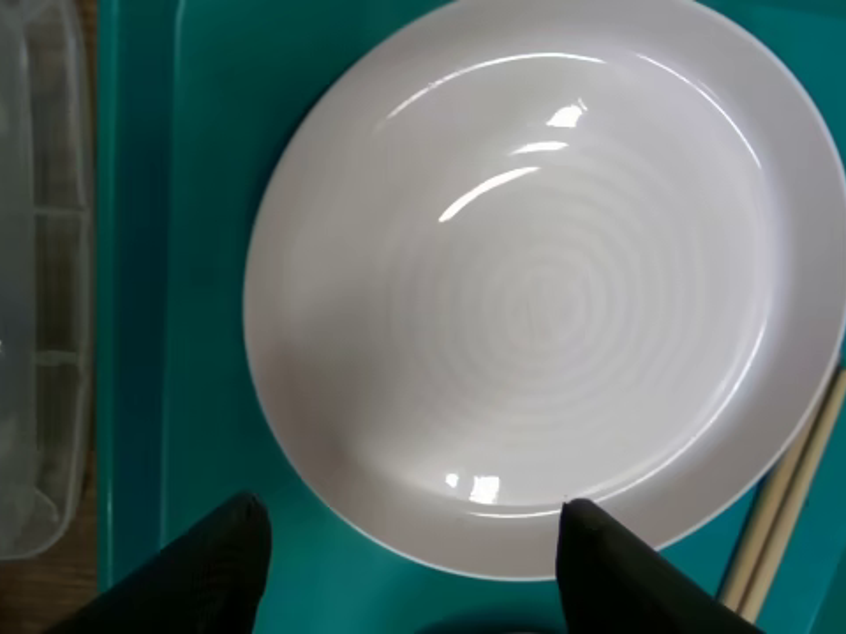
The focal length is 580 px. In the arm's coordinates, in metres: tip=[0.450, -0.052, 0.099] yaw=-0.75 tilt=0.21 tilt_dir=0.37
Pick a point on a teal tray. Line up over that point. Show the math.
Teal tray: pixel (221, 67)
Where the gripper would land: (385, 345)
Error right in the image ~ -0.047 m
Error up in the image ~ 0.083 m
Image right, in the arm's axes = (cos(yaw), sin(yaw)) = (cos(-0.75), sin(-0.75)) = (0.732, -0.682)
Image up, in the arm's axes = (-sin(yaw), cos(yaw)) = (0.682, 0.732)
Move = error right * image right + error up * image up = -0.047 * (0.732, -0.682) + 0.083 * (0.682, 0.732) = (0.022, 0.093) m
Goal = tip + move = (0.450, -0.052) + (0.022, 0.093) = (0.472, 0.041) m
Length of the move = sqrt(0.022**2 + 0.093**2) = 0.096 m
Lined up before the move (within 0.02 m)? 0.096 >= 0.02, so no
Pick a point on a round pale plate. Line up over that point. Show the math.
Round pale plate: pixel (549, 275)
Where the gripper would land: (385, 345)
Error right in the image ~ 0.052 m
Error up in the image ~ 0.022 m
Image right, in the arm's axes = (cos(yaw), sin(yaw)) = (cos(-0.75), sin(-0.75)) = (0.732, -0.682)
Image up, in the arm's axes = (-sin(yaw), cos(yaw)) = (0.682, 0.732)
Move = error right * image right + error up * image up = 0.052 * (0.732, -0.682) + 0.022 * (0.682, 0.732) = (0.053, -0.019) m
Goal = tip + move = (0.450, -0.052) + (0.053, -0.019) = (0.503, -0.071) m
Length of the move = sqrt(0.053**2 + (-0.019)**2) = 0.056 m
Lined up before the move (within 0.02 m)? 0.056 >= 0.02, so no
